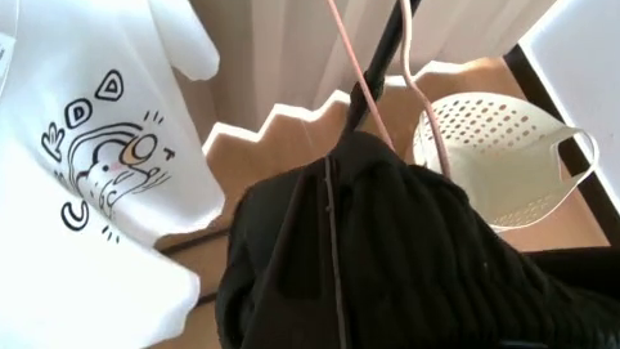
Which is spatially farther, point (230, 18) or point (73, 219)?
point (230, 18)

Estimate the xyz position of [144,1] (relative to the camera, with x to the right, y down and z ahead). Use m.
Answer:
(-0.167, -0.174, 0.430)

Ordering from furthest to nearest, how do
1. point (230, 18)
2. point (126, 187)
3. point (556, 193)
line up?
point (556, 193)
point (230, 18)
point (126, 187)

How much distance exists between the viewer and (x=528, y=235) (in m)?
1.326

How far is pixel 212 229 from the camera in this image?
47.15 inches

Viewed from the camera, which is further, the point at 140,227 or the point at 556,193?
the point at 556,193

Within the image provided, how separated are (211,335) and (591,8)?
1406mm

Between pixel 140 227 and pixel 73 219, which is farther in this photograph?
pixel 140 227

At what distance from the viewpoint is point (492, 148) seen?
50.94 inches

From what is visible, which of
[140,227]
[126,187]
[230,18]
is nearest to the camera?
[126,187]

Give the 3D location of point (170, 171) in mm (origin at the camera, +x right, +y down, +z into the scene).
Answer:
(-196, -4, 592)

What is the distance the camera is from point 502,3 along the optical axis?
118.7cm

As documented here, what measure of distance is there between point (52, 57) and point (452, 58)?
128.9 cm

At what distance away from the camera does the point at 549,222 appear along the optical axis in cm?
135.2

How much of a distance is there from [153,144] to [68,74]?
0.585ft

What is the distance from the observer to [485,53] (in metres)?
1.450

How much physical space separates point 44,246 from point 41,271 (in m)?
0.022

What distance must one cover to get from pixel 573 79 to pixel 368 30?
74.7 cm

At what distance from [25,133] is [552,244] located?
1439 millimetres

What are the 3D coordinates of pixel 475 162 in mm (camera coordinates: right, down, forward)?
(530, -37, 1352)

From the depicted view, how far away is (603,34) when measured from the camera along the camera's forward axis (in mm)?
1199

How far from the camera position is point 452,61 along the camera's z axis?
140.9cm

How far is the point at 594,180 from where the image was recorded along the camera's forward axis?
1.343m
